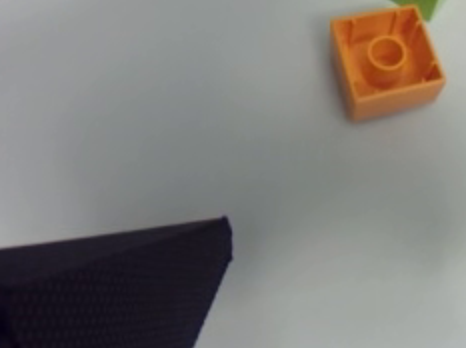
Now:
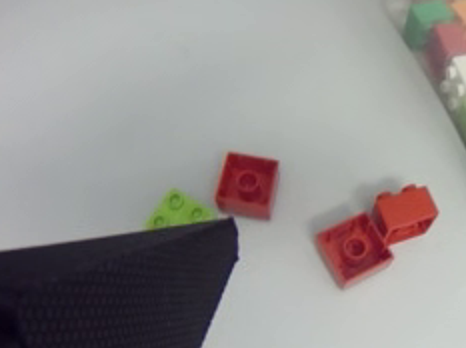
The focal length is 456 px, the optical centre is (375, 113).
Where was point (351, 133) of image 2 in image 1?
out of view
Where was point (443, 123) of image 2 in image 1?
out of view
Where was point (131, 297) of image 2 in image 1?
on the gripper
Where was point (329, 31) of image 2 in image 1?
out of view
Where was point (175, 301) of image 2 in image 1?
on the gripper
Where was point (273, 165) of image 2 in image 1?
out of view
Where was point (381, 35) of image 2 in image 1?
out of view
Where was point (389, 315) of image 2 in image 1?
out of view
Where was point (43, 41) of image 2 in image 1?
out of view
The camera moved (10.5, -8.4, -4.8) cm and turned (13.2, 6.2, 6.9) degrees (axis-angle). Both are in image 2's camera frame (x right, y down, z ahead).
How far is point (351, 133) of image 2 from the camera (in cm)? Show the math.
In image 1: out of view, so can't triangulate
Estimated depth: about 30.9 cm
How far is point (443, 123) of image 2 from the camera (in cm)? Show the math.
In image 1: out of view, so can't triangulate
Estimated depth: about 32.6 cm
